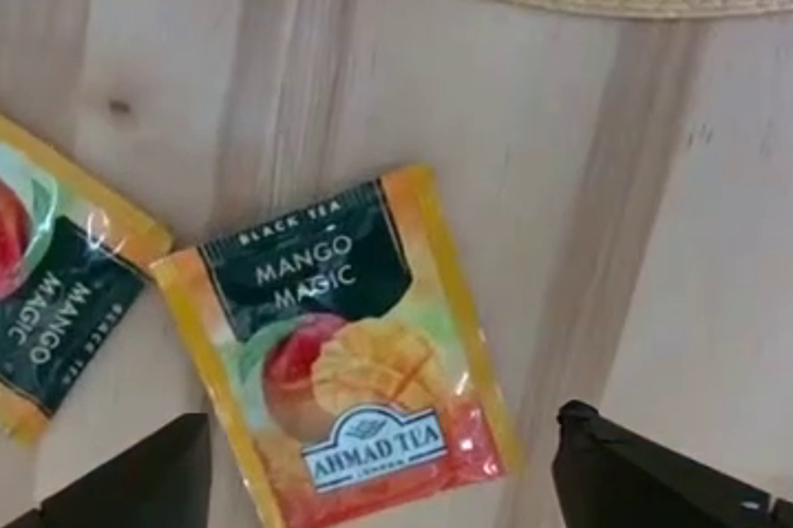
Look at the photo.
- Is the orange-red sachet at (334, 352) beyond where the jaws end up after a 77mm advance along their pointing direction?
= No.
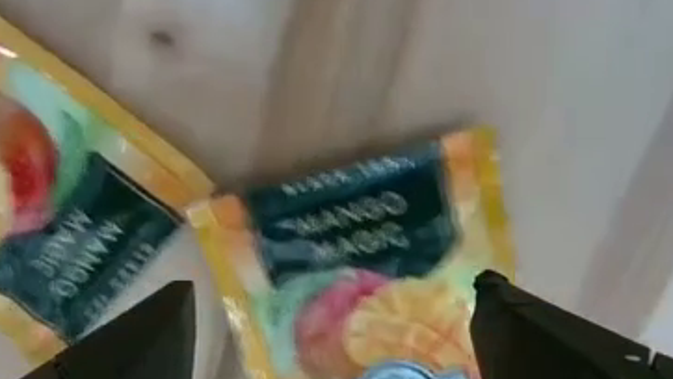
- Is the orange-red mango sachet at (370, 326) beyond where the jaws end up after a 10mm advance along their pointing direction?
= Yes.
